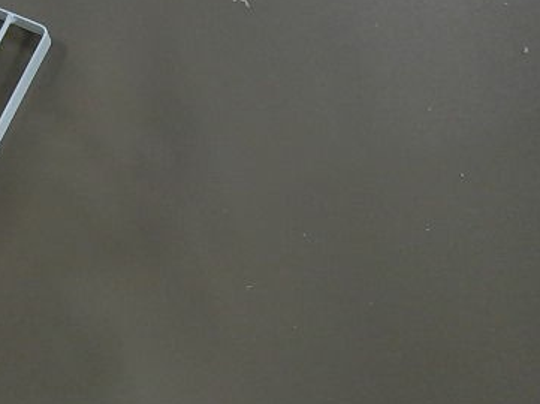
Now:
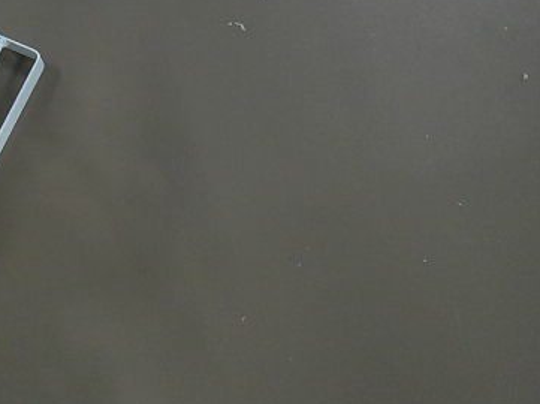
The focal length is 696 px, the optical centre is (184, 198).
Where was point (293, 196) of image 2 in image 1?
[297, 168]
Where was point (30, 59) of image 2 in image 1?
[37, 35]
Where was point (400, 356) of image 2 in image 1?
[403, 324]
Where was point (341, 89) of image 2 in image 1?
[344, 63]
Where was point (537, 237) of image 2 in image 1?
[539, 206]
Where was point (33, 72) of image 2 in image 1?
[40, 47]
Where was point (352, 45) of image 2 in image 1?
[354, 20]
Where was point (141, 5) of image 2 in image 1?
out of view
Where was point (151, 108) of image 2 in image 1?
[157, 82]
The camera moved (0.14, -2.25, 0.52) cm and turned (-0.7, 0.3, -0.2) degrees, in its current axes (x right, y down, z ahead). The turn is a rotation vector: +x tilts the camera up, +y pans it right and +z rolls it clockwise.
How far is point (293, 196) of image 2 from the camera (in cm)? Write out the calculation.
Same point in image 1: (297, 168)
Lens distortion: small
Corrected for the turn = (297, 168) rotated by (0.7, -0.3, 0.2) degrees = (293, 160)
Shift in y = 160 - 196 = -36 px
Pixels from centre = 160 - 198 = -38 px
Depth = (focal length · move down - pixels from centre · move ahead) / shift = (696 · (-2.25) - (-38) · 0.52) / (-36) = (-1566 - (-19.76)) / (-36) = -1546.24 / (-36) = 43.0 cm
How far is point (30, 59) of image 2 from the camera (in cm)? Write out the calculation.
Same point in image 1: (37, 35)
Lens distortion: small
Corrected for the turn = (37, 35) rotated by (0.7, -0.3, 0.2) degrees = (33, 25)
Shift in y = 25 - 59 = -34 px
Pixels from centre = 25 - 198 = -173 px
Depth = (focal length · move down - pixels from centre · move ahead) / shift = (696 · (-2.25) - (-173) · 0.52) / (-34) = (-1566 - (-89.96)) / (-34) = -1476.04 / (-34) = 43.4 cm
